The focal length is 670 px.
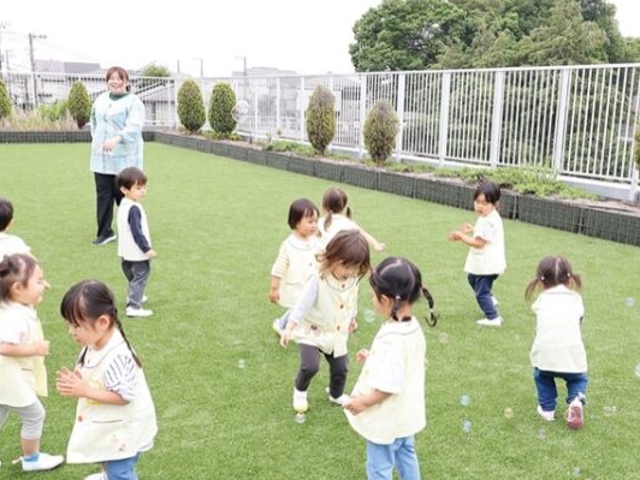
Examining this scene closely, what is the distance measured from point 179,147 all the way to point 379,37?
26394mm

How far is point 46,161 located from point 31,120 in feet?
23.2

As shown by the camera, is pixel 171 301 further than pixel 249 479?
Yes

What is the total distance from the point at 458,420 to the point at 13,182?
9.91 meters

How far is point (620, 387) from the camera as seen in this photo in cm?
389

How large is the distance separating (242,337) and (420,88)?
9367 mm

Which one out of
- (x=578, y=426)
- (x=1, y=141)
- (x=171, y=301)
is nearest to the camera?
(x=578, y=426)

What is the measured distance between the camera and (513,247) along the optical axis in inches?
291

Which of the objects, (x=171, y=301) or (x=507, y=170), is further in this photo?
(x=507, y=170)

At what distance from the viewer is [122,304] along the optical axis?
5.04 meters

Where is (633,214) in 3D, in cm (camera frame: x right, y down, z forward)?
(355, -29, 783)

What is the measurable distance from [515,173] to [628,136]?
1519 mm

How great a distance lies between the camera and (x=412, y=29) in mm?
41384

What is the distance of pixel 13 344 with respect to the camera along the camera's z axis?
2.56 metres

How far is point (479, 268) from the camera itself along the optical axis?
15.6ft

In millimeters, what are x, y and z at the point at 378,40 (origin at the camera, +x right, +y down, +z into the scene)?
(3640, -12528, 42505)

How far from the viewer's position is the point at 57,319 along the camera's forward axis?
4.71 metres

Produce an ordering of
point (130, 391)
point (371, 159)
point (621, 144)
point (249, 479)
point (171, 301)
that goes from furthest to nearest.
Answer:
point (371, 159), point (621, 144), point (171, 301), point (249, 479), point (130, 391)

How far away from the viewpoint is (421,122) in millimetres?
12933

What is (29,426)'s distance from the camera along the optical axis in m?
2.77

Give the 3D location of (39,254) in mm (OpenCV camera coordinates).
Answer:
(-2750, 141, 6455)

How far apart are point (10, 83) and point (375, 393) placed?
2485cm

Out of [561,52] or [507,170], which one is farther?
[561,52]
